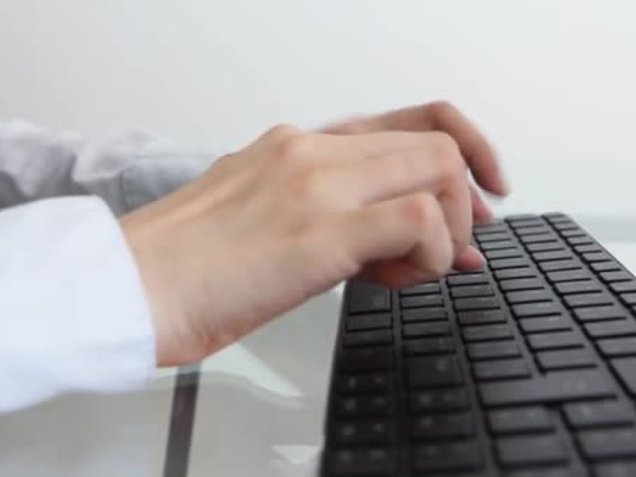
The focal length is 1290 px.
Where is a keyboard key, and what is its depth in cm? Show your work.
Location: (548, 388)
Opposite edges: (480, 394), (612, 384)
Apparent span = sqrt((612 - 480)^2 + (394 - 384)^2) = 132 px
Real span: about 3.4 cm
Depth = focal length * real span / apparent span = 1290 * 3.4 / 132 = 33.2 cm
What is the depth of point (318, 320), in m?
0.471
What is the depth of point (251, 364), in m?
0.438
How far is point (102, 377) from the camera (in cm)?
35.3
